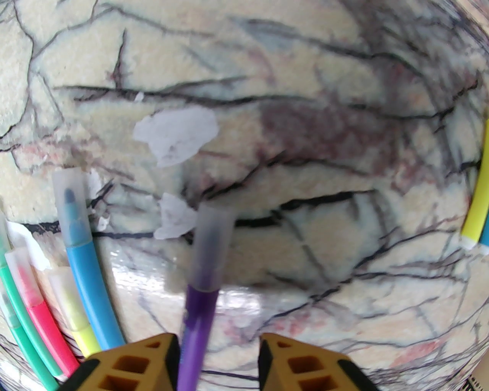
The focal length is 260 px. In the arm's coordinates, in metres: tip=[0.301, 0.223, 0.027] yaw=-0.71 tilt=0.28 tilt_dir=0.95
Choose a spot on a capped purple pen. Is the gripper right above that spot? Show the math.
Capped purple pen: at (198, 316)
Where the gripper would land: (226, 290)
Error right in the image ≈ -0.013 m
Error up in the image ≈ -0.008 m
Image right, in the arm's axes = (cos(yaw), sin(yaw)) = (cos(-0.71), sin(-0.71)) = (0.758, -0.652)
Image up, in the arm's axes = (-sin(yaw), cos(yaw)) = (0.652, 0.758)
Move = error right * image right + error up * image up = -0.013 * (0.758, -0.652) + (-0.008) * (0.652, 0.758) = (-0.015, 0.002) m
Target = tip + move = (0.301, 0.223) + (-0.015, 0.002) = (0.286, 0.225) m
Length of the move = sqrt((-0.015)^2 + 0.002^2) = 0.015 m
Lined up (within 0.02 m)? 0.015 < 0.02, so yes
